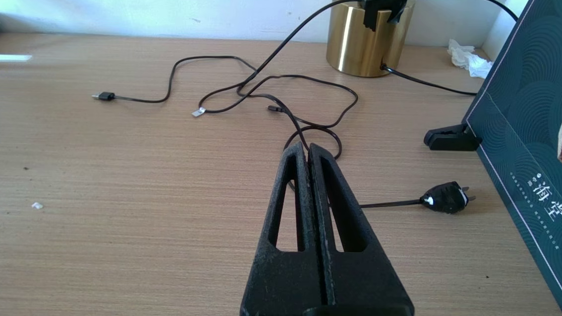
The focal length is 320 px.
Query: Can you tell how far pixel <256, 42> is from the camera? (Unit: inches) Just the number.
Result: 23.0
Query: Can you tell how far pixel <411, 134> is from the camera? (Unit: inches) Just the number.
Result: 16.6
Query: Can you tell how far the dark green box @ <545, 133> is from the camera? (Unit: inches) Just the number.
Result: 11.8
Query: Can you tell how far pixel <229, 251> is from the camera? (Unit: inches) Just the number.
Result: 11.7
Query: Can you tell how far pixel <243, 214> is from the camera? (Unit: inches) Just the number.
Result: 12.9
